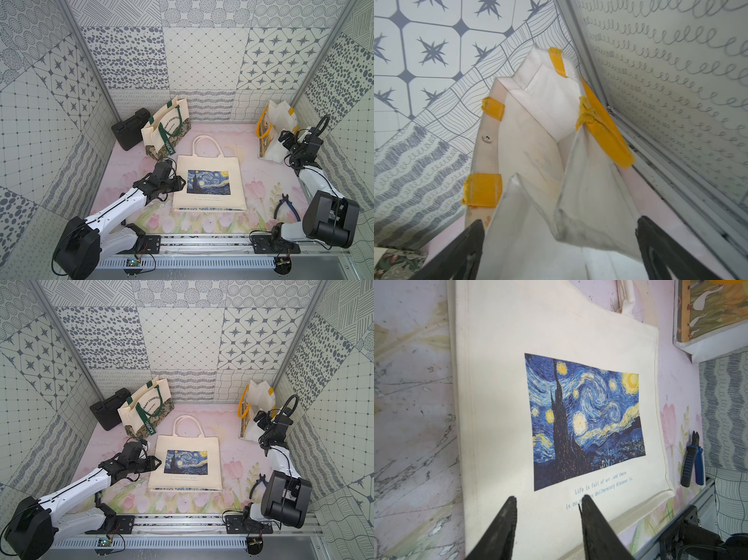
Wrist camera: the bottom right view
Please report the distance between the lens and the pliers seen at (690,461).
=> 44.3 centimeters
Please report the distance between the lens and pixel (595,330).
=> 24.1 centimeters
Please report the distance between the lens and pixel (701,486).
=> 53.6 centimeters
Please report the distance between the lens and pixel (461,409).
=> 14.0 centimeters
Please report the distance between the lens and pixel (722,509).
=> 60.2 centimeters
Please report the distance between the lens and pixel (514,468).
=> 16.0 centimeters
